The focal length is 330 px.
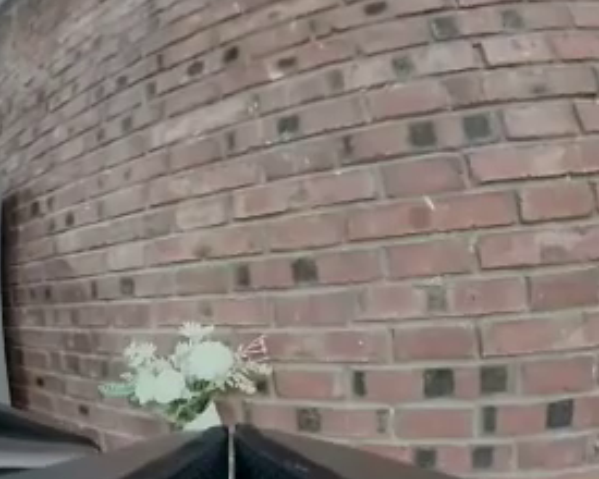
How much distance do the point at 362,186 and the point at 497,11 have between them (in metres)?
0.365

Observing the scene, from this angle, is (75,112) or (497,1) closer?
(497,1)

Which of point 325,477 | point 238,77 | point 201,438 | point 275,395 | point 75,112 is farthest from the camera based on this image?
point 75,112

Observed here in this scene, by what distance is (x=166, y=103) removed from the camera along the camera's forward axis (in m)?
0.596

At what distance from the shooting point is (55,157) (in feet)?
2.245

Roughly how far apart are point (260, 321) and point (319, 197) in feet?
0.699

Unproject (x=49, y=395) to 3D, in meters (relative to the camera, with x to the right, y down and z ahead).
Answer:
(-0.630, 0.399, 0.632)

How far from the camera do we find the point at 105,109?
2.116ft

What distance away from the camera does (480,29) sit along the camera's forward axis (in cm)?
45.3

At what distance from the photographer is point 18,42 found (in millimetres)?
831

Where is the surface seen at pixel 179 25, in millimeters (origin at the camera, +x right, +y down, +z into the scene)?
(-237, -465, 608)

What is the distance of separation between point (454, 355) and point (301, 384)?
224 mm

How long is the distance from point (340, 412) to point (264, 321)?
18.2 cm

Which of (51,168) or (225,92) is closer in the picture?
(225,92)

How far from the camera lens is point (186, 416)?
1.419 feet

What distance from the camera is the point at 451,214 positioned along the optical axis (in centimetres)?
44.8

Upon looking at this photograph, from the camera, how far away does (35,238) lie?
68.4cm

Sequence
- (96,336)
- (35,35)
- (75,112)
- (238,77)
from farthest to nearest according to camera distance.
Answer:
(35,35) > (75,112) > (96,336) > (238,77)

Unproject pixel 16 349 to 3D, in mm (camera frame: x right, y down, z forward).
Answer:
(-789, 307, 683)

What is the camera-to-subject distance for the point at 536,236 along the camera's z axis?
41.5 cm

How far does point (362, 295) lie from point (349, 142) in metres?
0.226

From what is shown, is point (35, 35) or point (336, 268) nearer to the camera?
point (336, 268)

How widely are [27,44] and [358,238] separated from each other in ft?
4.083
